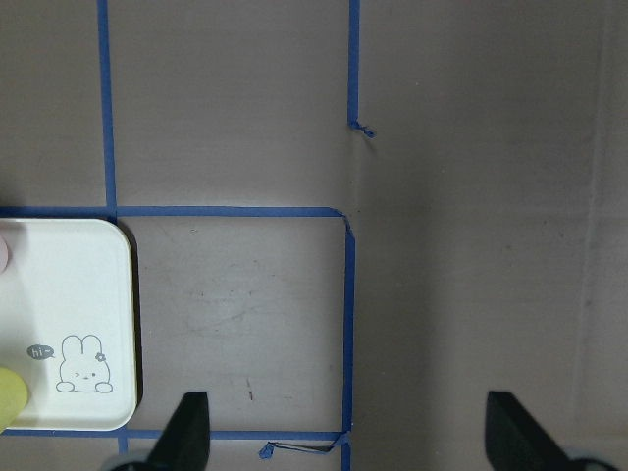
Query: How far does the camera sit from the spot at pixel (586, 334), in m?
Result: 0.472 metres
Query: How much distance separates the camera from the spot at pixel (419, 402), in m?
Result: 0.482 metres
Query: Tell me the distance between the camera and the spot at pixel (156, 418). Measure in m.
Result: 0.486 metres
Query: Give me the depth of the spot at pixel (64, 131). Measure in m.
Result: 0.449 metres
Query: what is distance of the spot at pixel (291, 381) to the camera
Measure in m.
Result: 0.480 metres
